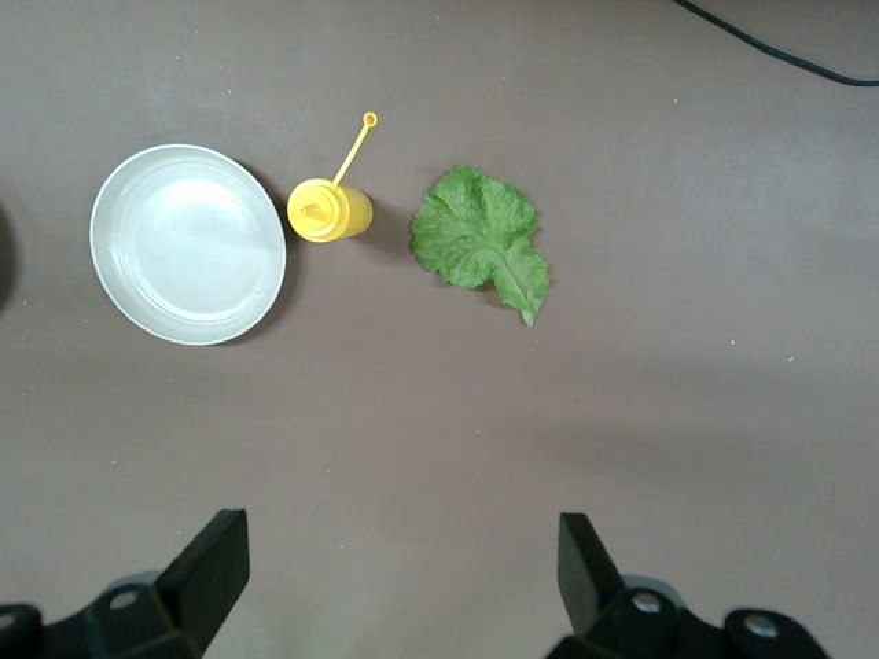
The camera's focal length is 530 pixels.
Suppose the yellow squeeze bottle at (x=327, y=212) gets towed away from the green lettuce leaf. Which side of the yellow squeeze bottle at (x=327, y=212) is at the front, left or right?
left
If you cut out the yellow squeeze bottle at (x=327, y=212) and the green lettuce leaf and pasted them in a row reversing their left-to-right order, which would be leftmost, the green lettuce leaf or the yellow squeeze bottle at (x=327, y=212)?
the green lettuce leaf
